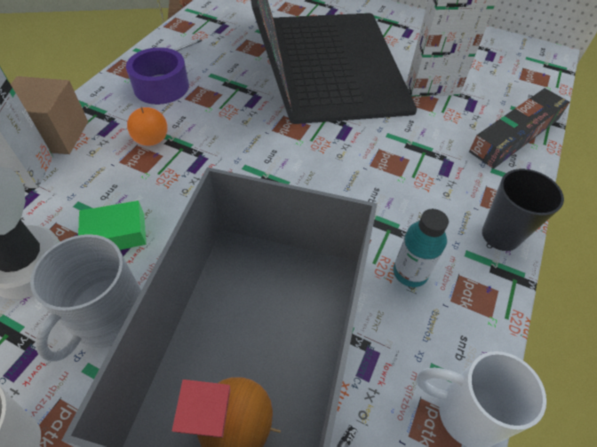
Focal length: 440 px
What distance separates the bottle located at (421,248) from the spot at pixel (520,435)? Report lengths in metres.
1.175 meters
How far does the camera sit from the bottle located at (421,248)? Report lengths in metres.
0.496 meters
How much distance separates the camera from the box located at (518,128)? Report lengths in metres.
0.691 meters
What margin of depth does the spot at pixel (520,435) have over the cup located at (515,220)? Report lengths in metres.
0.802 meters
